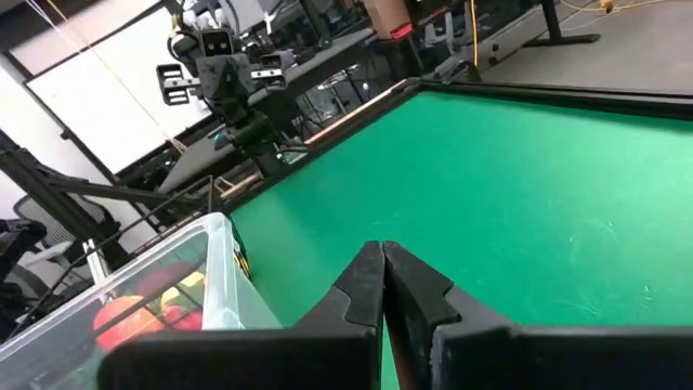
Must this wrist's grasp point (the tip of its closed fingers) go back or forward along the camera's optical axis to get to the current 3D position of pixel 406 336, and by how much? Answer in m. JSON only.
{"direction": "back", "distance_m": 0.034}

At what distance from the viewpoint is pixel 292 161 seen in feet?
2.455

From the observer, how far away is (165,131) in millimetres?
3095

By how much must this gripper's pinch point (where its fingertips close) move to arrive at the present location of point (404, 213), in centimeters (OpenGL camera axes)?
(4.9, -0.3, -30.0)

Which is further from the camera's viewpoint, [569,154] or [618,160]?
[569,154]

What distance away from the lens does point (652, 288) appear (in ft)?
0.689

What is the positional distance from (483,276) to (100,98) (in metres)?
3.472

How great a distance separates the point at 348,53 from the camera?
3.471ft

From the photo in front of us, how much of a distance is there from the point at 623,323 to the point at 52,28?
12.352ft

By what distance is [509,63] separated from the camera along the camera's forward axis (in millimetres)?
3297

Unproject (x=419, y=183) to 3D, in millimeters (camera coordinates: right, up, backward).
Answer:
(85, 15, -449)

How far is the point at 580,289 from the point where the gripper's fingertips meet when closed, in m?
0.192

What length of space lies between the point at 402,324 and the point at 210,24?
2.100 feet

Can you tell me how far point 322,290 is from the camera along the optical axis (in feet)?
1.205

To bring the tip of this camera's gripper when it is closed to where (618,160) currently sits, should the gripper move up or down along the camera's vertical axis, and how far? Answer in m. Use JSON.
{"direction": "up", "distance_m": 0.049}

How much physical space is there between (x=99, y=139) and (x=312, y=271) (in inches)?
131.25

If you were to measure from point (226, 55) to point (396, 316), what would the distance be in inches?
20.81

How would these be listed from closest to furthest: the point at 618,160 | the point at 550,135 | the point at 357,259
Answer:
the point at 357,259
the point at 618,160
the point at 550,135

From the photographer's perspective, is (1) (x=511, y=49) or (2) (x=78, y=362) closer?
(2) (x=78, y=362)

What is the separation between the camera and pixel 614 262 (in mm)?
235

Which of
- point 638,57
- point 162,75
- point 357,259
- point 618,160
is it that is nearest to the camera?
point 357,259

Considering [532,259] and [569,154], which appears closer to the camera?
[532,259]

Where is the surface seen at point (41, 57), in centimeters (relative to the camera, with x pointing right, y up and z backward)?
(-243.5, 107.7, -272.5)

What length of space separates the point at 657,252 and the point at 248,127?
63.0cm

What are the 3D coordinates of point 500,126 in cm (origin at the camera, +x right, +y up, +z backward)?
(19.7, 9.3, -46.7)

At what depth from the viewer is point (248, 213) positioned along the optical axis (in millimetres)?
673

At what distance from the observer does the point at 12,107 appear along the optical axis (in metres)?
2.584
